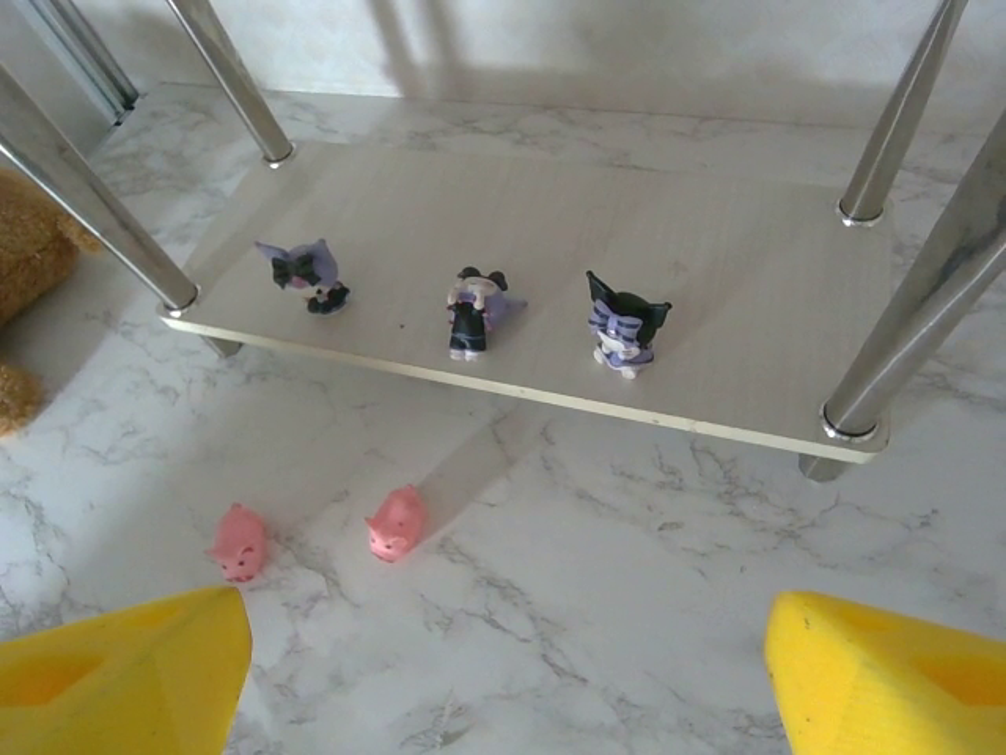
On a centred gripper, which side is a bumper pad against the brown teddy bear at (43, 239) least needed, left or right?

Right

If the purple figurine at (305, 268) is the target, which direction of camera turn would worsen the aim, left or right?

Right

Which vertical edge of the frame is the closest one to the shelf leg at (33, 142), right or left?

Left

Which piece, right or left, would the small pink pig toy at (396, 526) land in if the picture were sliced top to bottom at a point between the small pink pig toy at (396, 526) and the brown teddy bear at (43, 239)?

Right

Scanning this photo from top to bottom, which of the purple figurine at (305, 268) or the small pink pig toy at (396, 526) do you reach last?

The small pink pig toy

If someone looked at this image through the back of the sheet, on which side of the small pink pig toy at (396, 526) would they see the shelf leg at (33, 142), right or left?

Right

